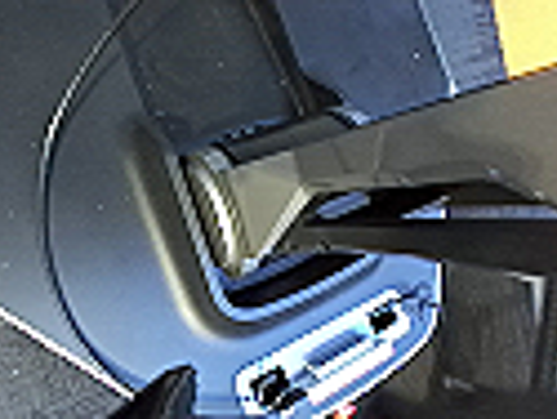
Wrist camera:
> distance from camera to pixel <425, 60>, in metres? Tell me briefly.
The camera is separated from pixel <425, 60> by 0.574 metres.
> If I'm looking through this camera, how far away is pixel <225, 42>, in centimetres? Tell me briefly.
Pixel <225, 42> appears at a camera distance of 48.0 centimetres.
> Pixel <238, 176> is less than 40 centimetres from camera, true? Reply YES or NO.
YES
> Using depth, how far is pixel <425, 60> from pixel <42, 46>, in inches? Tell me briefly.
The straight-line distance between pixel <425, 60> and pixel <42, 46> is 18.8 inches.
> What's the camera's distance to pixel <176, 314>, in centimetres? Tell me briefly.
From where the picture was taken, pixel <176, 314> is about 37.5 centimetres away.
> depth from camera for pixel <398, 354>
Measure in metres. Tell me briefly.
Seen from the camera, pixel <398, 354> lies at a depth of 0.481 metres.
